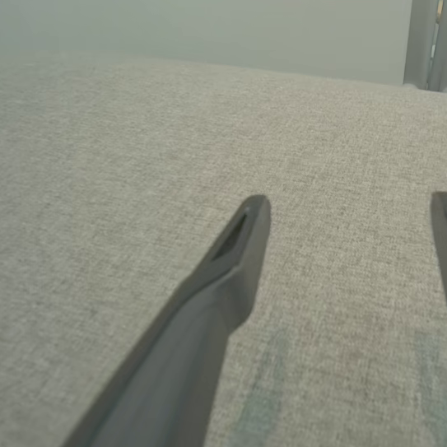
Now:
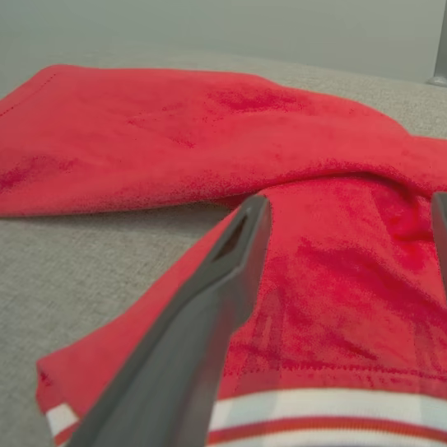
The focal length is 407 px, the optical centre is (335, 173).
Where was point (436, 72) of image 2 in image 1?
[405, 79]
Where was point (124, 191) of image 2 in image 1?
moved
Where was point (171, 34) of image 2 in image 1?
[133, 49]
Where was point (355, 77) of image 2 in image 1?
[317, 80]
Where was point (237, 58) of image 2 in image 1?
[194, 64]
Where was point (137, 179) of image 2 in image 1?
moved
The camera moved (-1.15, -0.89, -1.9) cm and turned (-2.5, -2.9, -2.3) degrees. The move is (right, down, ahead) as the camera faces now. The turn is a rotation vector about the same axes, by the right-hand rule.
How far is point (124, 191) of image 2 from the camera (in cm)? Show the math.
In image 1: it moved, so can't triangulate
Estimated depth: about 18.2 cm
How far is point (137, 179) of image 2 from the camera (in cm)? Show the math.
In image 1: it moved, so can't triangulate
Estimated depth: about 18.4 cm
